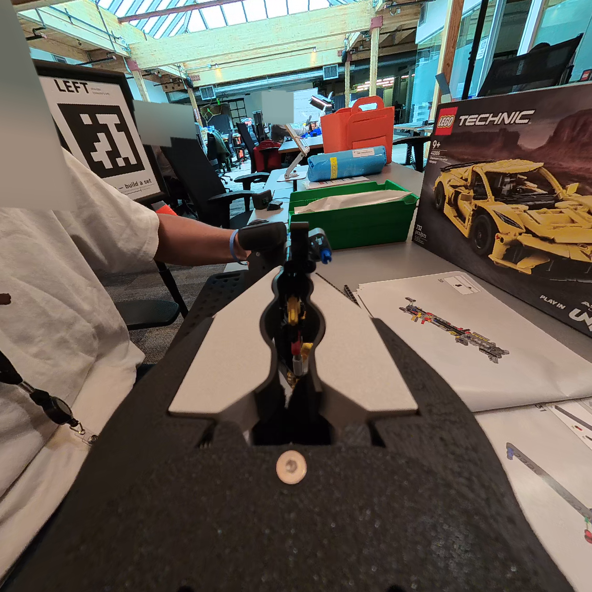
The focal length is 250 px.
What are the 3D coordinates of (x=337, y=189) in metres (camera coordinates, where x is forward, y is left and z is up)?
(0.711, -0.120, 0.304)

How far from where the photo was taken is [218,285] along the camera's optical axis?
0.494 metres

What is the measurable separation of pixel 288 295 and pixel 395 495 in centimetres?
10.1

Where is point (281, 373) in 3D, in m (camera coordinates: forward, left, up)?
(0.304, 0.017, -0.095)

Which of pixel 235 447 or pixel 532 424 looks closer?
pixel 235 447

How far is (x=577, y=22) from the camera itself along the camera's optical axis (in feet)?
11.149

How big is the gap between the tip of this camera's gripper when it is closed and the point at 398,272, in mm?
397

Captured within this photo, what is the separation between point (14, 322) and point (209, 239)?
27.7 cm

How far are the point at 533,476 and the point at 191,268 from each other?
2.363 meters

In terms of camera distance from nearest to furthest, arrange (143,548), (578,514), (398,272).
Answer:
(143,548)
(578,514)
(398,272)

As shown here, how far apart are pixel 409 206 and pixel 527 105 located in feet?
0.759

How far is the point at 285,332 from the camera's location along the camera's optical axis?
144 mm

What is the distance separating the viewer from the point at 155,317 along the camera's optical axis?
1.672ft

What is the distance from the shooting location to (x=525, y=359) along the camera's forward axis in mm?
286

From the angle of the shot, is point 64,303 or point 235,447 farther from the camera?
point 64,303

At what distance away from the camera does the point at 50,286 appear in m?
0.304

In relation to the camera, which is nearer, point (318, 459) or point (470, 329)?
point (318, 459)

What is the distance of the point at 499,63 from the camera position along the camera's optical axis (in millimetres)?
1216

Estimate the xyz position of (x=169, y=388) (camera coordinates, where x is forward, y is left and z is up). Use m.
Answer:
(0.069, 0.035, -0.026)

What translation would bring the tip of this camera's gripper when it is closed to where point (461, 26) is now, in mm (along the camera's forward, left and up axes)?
(4797, -3303, 5345)

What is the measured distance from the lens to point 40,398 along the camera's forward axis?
0.256 m

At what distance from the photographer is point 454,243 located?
47.3cm

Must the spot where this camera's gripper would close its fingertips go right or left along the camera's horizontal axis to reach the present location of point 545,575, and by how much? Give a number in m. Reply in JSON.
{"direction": "right", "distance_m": 0.041}

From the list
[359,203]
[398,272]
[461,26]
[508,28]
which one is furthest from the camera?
[461,26]

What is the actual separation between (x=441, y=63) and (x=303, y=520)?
598.7 centimetres

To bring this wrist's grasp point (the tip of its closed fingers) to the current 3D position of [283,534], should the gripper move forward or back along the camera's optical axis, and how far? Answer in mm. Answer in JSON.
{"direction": "back", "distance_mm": 111}

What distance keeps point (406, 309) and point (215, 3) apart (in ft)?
24.090
